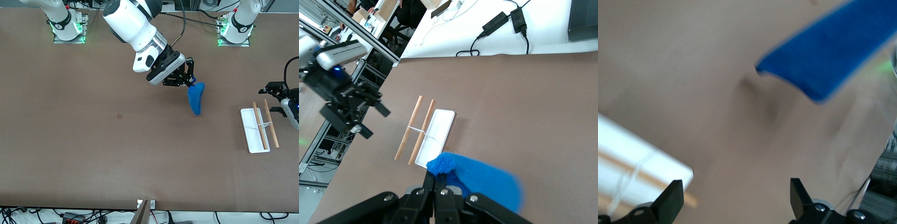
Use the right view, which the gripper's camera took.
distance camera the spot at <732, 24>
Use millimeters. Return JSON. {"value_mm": 474}
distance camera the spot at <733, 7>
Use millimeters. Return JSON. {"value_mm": 474}
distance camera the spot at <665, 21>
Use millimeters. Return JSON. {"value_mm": 396}
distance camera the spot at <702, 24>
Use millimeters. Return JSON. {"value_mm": 435}
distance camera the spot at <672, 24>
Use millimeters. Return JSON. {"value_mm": 404}
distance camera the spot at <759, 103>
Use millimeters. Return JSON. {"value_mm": 517}
